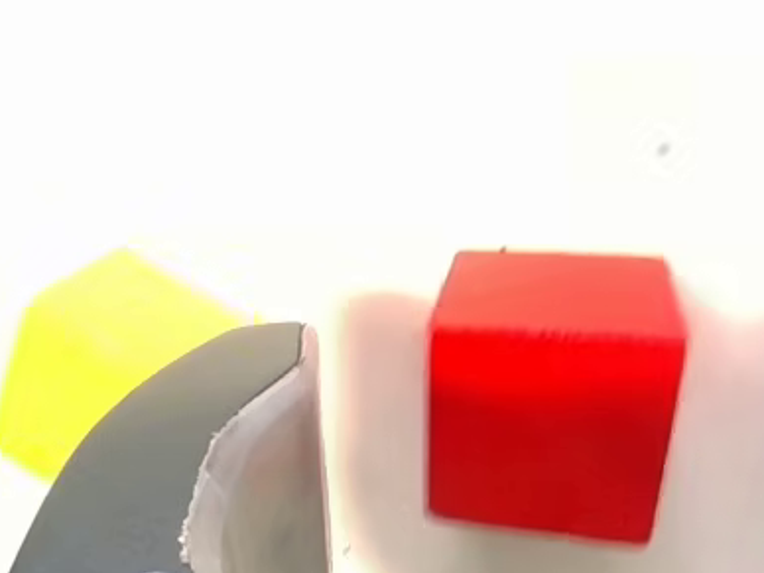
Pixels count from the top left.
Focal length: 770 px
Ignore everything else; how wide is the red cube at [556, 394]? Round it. 4 centimeters
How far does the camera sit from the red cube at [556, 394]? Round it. 13 centimeters
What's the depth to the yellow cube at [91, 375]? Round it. 15 centimeters
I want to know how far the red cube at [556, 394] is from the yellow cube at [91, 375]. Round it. 9 centimeters
